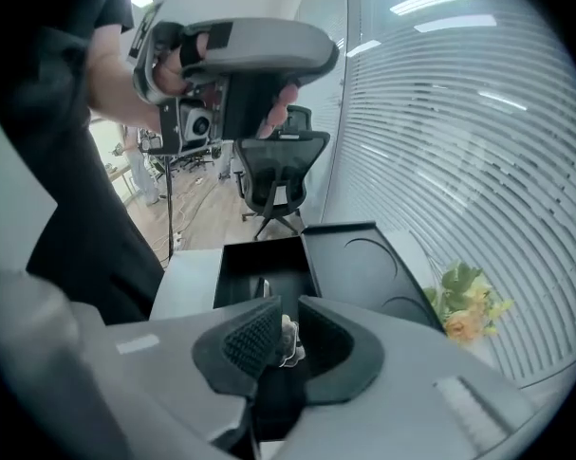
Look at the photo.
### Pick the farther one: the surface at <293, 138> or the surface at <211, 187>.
the surface at <211, 187>

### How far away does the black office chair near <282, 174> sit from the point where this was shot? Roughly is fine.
85 centimeters

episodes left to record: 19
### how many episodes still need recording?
There are 19 episodes left to record.

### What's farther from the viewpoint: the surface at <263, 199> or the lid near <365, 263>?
the surface at <263, 199>

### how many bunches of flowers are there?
just one

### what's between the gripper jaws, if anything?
A small pale, shiny item is visible between the jaws, though it's not clear if they're gripping it.

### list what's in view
A person holding a handheld gripper device, an office chair, an open black box, flowers, window blinds and the gripper's own jaws.

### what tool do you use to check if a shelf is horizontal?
a spirit level

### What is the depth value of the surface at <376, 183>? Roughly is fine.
50 centimeters

